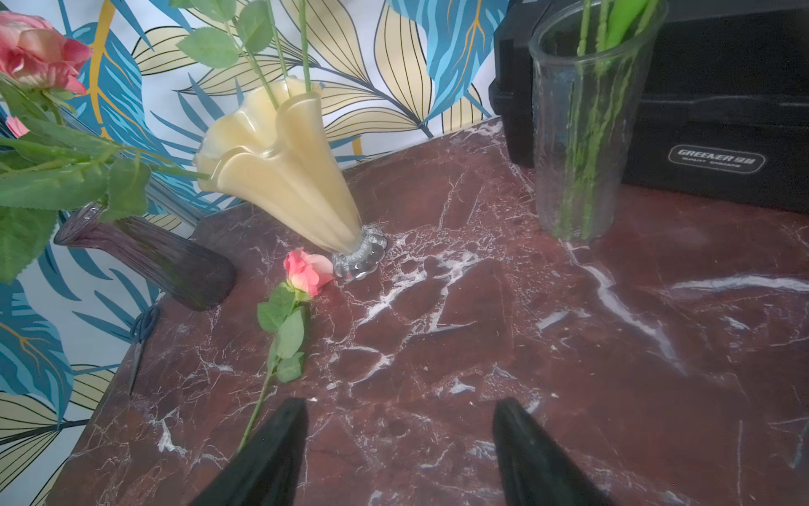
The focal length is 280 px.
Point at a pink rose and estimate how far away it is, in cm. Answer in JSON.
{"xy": [310, 269], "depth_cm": 40.7}
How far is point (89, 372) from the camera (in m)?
0.553
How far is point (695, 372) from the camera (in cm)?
23.0
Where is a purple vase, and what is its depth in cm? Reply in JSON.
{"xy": [192, 273], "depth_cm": 48.1}
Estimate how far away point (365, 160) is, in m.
0.616
